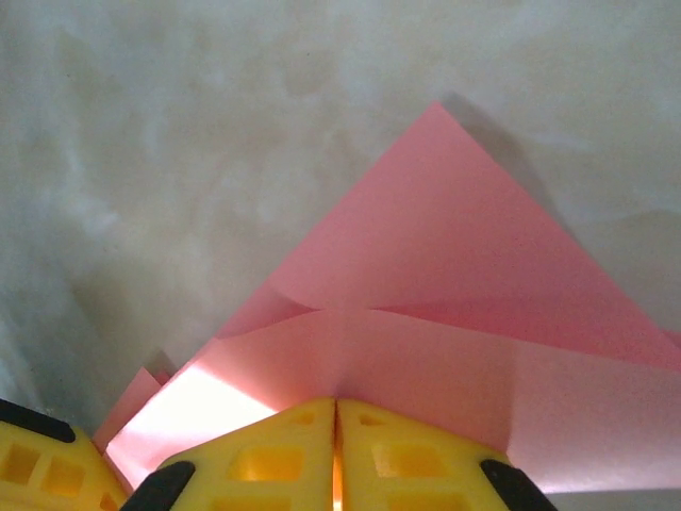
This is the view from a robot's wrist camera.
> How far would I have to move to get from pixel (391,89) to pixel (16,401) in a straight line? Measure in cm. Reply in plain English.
The 3D distance between pixel (391,89) and pixel (16,401) comes to 17.3 centimetres.
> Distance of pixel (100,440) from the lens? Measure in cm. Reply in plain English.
Measured from the camera, pixel (100,440) is 13.1 centimetres away.
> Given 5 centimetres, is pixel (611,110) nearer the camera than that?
Nope.
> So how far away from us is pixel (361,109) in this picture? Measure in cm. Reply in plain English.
The camera sees pixel (361,109) at a depth of 8.3 centimetres.
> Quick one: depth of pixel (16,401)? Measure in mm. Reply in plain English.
In camera coordinates, pixel (16,401) has a depth of 155 millimetres.
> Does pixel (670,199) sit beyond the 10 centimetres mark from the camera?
Nope.
